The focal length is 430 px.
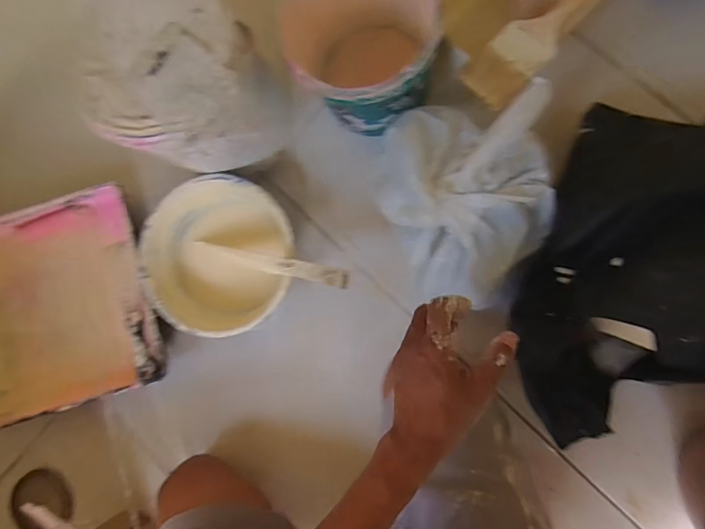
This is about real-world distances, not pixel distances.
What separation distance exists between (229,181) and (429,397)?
14.60 inches

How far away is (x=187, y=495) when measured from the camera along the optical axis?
1.684 ft

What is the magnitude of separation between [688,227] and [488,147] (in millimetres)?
182

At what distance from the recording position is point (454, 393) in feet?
1.09

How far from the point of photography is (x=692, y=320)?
1.114ft

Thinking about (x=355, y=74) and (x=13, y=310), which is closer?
(x=355, y=74)

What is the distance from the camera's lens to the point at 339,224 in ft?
1.96

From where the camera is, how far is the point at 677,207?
14.21 inches

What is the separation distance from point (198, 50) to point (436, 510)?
0.47 metres

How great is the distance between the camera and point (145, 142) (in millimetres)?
445

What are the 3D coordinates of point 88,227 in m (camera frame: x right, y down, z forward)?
(-0.387, -0.055, 0.650)

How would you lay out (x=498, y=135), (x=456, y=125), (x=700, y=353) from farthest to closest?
(x=456, y=125) > (x=498, y=135) > (x=700, y=353)

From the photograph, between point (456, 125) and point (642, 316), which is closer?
point (642, 316)

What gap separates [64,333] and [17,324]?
7.6 centimetres

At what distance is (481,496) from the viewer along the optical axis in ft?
1.26

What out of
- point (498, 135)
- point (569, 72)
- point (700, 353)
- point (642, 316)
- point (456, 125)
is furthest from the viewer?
point (569, 72)

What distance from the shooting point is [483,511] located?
378 millimetres

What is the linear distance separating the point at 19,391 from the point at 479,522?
695mm

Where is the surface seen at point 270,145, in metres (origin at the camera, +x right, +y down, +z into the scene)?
(-0.103, -0.151, 0.552)

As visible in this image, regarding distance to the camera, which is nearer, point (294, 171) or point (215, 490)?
point (215, 490)

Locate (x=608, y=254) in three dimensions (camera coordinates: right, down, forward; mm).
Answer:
(245, -9, 404)

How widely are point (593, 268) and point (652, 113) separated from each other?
252mm

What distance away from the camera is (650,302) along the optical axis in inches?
14.55
